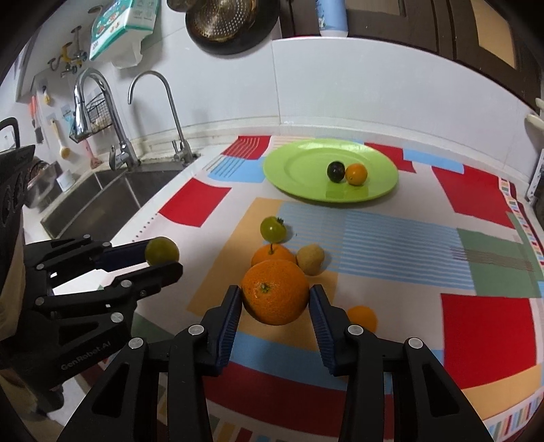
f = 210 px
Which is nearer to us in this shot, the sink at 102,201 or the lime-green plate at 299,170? lime-green plate
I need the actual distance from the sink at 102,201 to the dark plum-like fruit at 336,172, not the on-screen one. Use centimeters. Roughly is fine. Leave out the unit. 66
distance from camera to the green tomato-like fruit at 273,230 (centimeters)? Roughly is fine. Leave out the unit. 21
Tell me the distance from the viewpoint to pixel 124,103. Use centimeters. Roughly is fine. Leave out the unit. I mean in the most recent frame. 48
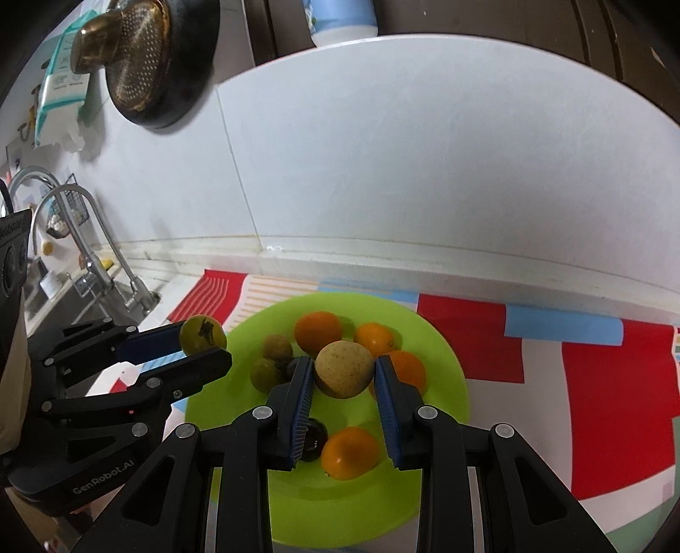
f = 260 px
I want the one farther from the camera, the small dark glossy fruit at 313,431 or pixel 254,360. pixel 254,360
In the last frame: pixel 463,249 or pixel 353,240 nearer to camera pixel 463,249
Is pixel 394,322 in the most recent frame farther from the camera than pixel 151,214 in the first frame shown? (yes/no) No
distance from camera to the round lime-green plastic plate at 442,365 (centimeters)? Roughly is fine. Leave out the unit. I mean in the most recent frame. 18
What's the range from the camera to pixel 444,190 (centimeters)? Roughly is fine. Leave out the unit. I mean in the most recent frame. 19
